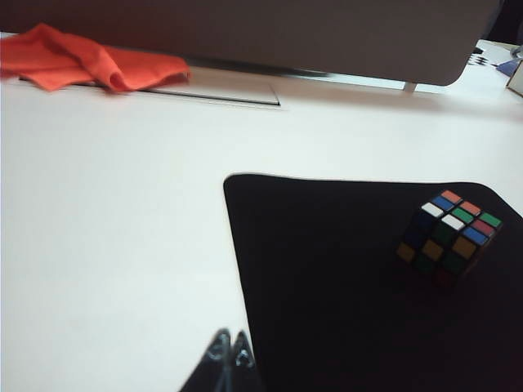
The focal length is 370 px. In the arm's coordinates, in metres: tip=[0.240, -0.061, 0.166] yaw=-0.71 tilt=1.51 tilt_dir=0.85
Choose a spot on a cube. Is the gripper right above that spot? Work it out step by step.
Cube: pixel (449, 237)
Spot straight below the gripper: below the picture
Gap right in the picture ~ 0.177 m
Gap up in the picture ~ 0.189 m
Picture right, in the arm's axes = (cos(yaw), sin(yaw)) = (cos(-0.71), sin(-0.71)) = (0.758, -0.652)
Picture up, in the arm's axes = (-sin(yaw), cos(yaw)) = (0.652, 0.758)
Move = gap right * picture right + gap up * picture up = 0.177 * (0.758, -0.652) + 0.189 * (0.652, 0.758) = (0.257, 0.028) m
Goal = tip + move = (0.240, -0.061) + (0.257, 0.028) = (0.497, -0.033) m
Length of the move = sqrt(0.257**2 + 0.028**2) = 0.259 m
Lined up (within 0.02 m)? 0.259 >= 0.02, so no
